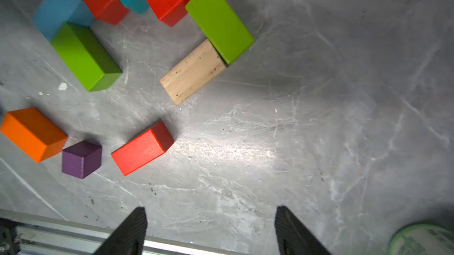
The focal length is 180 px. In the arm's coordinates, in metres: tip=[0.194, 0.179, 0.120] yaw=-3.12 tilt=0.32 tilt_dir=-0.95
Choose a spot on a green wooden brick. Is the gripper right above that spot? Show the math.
Green wooden brick: pixel (81, 51)
Going straight down, the gripper lands at: (222, 142)
Gap right in the picture ~ -0.143 m
Gap up in the picture ~ 0.092 m
Picture right, in the arm's axes = (cos(yaw), sin(yaw)) = (cos(-3.12), sin(-3.12)) = (-1.000, -0.022)
Picture up, in the arm's axes = (-sin(yaw), cos(yaw)) = (0.022, -1.000)
Move = gap right * picture right + gap up * picture up = -0.143 * (-1.000, -0.022) + 0.092 * (0.022, -1.000) = (0.145, -0.089) m
Target = tip + move = (0.194, 0.179) + (0.145, -0.089) = (0.339, 0.090) m
Distance to move = sqrt(0.145**2 + (-0.089)**2) = 0.170 m
Lined up (within 0.02 m)? 0.170 >= 0.02, so no
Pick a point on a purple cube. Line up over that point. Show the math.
Purple cube: pixel (83, 154)
Going straight down, the gripper lands at: (222, 142)
Gap right in the picture ~ -0.162 m
Gap up in the picture ~ -0.016 m
Picture right, in the arm's axes = (cos(yaw), sin(yaw)) = (cos(-3.12), sin(-3.12)) = (-1.000, -0.022)
Picture up, in the arm's axes = (-sin(yaw), cos(yaw)) = (0.022, -1.000)
Move = gap right * picture right + gap up * picture up = -0.162 * (-1.000, -0.022) + (-0.016) * (0.022, -1.000) = (0.162, 0.020) m
Target = tip + move = (0.194, 0.179) + (0.162, 0.020) = (0.356, 0.199) m
Distance to move = sqrt(0.162**2 + 0.020**2) = 0.163 m
Lined up to begin with (within 0.02 m)? 0.163 >= 0.02, so no
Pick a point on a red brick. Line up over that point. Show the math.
Red brick: pixel (148, 146)
Going straight down, the gripper lands at: (222, 142)
Gap right in the picture ~ -0.075 m
Gap up in the picture ~ 0.002 m
Picture right, in the arm's axes = (cos(yaw), sin(yaw)) = (cos(-3.12), sin(-3.12)) = (-1.000, -0.022)
Picture up, in the arm's axes = (-sin(yaw), cos(yaw)) = (0.022, -1.000)
Move = gap right * picture right + gap up * picture up = -0.075 * (-1.000, -0.022) + 0.002 * (0.022, -1.000) = (0.075, 0.000) m
Target = tip + move = (0.194, 0.179) + (0.075, 0.000) = (0.269, 0.179) m
Distance to move = sqrt(0.075**2 + 0.000**2) = 0.075 m
Lined up to begin with (within 0.02 m)? 0.075 >= 0.02, so no
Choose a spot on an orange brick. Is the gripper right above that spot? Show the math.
Orange brick: pixel (28, 128)
Going straight down, the gripper lands at: (222, 142)
Gap right in the picture ~ -0.231 m
Gap up in the picture ~ 0.011 m
Picture right, in the arm's axes = (cos(yaw), sin(yaw)) = (cos(-3.12), sin(-3.12)) = (-1.000, -0.022)
Picture up, in the arm's axes = (-sin(yaw), cos(yaw)) = (0.022, -1.000)
Move = gap right * picture right + gap up * picture up = -0.231 * (-1.000, -0.022) + 0.011 * (0.022, -1.000) = (0.231, -0.006) m
Target = tip + move = (0.194, 0.179) + (0.231, -0.006) = (0.425, 0.173) m
Distance to move = sqrt(0.231**2 + (-0.006)**2) = 0.231 m
Lined up (within 0.02 m)? 0.231 >= 0.02, so no
